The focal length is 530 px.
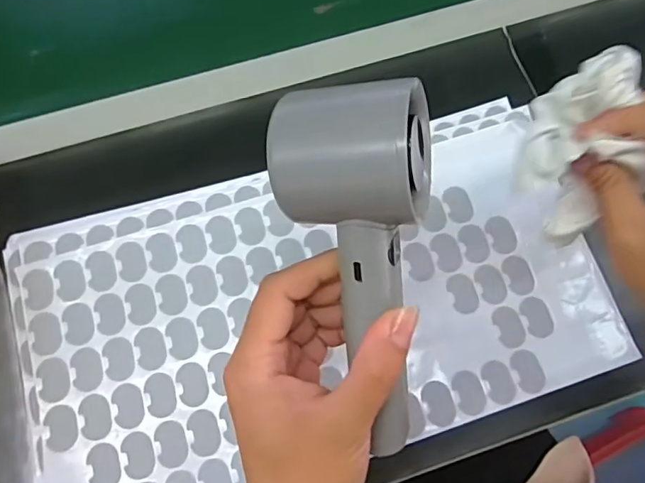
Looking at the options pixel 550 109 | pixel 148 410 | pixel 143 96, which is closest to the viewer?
pixel 550 109

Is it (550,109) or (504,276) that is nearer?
(550,109)

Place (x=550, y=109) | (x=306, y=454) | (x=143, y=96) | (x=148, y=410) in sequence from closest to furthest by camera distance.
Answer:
(x=306, y=454) < (x=550, y=109) < (x=148, y=410) < (x=143, y=96)

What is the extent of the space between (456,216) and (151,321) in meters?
0.235

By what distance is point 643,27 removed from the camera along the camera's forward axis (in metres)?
0.482

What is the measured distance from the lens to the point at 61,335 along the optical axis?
1.225 feet

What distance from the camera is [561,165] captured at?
26.0 cm

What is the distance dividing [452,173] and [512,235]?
0.215 feet

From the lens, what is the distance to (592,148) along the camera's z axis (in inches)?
10.06

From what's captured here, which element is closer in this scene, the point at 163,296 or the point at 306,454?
the point at 306,454

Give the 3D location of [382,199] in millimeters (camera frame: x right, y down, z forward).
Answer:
(22, -15, 192)

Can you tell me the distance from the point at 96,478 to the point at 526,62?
1.488 ft

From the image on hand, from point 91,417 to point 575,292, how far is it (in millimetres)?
348

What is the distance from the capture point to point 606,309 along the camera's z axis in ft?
1.237

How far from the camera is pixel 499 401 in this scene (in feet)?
1.170

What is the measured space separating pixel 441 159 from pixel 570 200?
0.439ft

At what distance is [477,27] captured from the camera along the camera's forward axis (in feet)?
1.472

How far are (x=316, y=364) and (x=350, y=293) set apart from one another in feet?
0.211

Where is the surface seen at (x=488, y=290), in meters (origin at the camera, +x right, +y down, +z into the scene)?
(0.121, 0.036, 0.385)

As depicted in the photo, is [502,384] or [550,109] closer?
[550,109]

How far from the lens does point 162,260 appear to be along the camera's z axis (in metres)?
0.387

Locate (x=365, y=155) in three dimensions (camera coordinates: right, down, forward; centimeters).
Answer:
(1.5, -3.0, 18.7)

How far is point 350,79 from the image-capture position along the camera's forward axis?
0.424 metres
